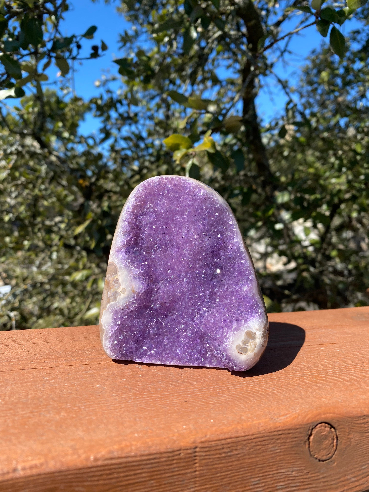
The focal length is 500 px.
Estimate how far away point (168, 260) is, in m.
0.490
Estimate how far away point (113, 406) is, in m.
0.409
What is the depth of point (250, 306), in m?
0.467
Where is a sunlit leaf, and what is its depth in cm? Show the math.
Pixel: (337, 42)
Edge pixels: (333, 26), (342, 57)
Size in pixels = √((342 − 333)² + (57 − 26)²) = 32 px
Physical size ≈ 3.8 cm
Distance = focal length × physical size / size in pixels = 500 × 3.8 / 32 = 59.4 cm
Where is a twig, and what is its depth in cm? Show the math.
Pixel: (287, 35)
Edge pixels: (260, 51), (316, 20)
Size in pixels = √((316 − 260)² + (51 − 20)²) = 64 px
Physical size ≈ 8.5 cm
Distance = focal length × physical size / size in pixels = 500 × 8.5 / 64 = 66.4 cm
